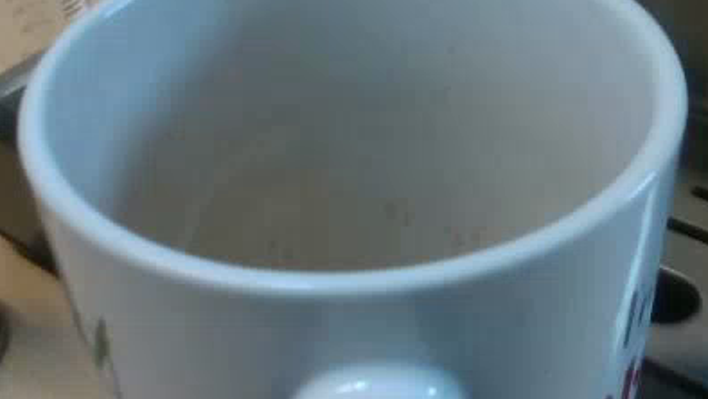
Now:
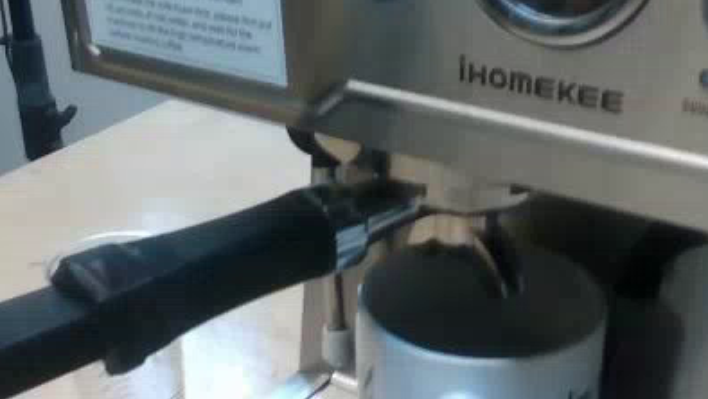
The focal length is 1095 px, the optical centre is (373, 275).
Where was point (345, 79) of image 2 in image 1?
out of view
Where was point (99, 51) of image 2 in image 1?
out of view
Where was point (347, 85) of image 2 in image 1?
out of view
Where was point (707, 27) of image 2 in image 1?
out of view
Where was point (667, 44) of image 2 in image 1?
out of view
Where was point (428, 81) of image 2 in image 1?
out of view
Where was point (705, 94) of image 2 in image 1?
out of view
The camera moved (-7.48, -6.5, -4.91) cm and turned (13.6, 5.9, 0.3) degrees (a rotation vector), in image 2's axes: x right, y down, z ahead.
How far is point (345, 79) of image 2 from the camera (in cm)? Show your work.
Same point in image 1: out of view, so can't triangulate
Estimated depth: about 26.7 cm
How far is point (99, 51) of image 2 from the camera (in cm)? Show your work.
Same point in image 1: out of view, so can't triangulate
Estimated depth: about 31.3 cm
